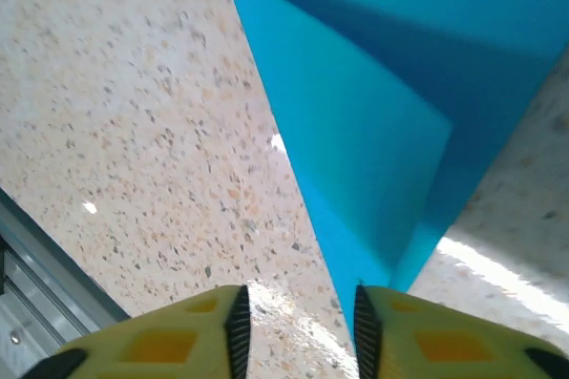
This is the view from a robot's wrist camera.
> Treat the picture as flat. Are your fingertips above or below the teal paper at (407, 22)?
below
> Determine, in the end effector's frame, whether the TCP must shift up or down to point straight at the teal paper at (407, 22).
up
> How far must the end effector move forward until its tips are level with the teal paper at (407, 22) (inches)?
1.7 inches
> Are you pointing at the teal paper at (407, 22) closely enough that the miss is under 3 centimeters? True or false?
false
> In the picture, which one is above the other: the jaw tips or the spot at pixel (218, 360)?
the jaw tips
